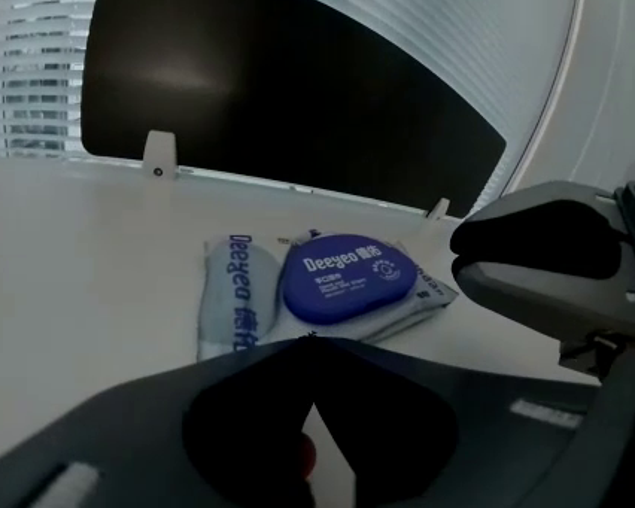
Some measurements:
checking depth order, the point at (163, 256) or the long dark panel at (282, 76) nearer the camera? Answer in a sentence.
Of the long dark panel at (282, 76) and the point at (163, 256), the one nearer the lens is the point at (163, 256).
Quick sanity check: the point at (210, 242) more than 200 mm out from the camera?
no
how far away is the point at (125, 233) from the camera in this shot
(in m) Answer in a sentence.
Seen from the camera, the point at (125, 233) lies at a depth of 0.159 m.
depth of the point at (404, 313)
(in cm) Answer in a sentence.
The camera sees the point at (404, 313) at a depth of 16.1 cm.
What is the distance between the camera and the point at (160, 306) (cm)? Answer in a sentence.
The estimated depth of the point at (160, 306) from the camera is 13.0 cm.
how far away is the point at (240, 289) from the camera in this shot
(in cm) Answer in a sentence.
In camera coordinates, the point at (240, 289) has a depth of 13.7 cm.
